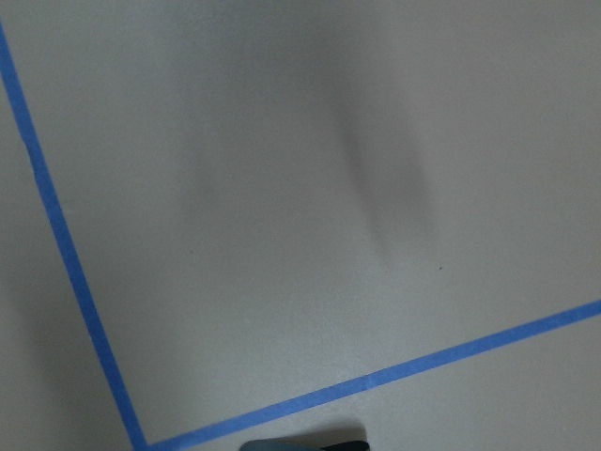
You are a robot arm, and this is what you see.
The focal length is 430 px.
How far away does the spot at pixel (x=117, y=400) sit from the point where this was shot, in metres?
0.293

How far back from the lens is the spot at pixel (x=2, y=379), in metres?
0.289

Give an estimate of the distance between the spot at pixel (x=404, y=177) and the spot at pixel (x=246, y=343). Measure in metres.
0.154

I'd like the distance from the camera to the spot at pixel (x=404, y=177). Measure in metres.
0.288

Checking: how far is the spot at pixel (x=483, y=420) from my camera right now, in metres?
0.303

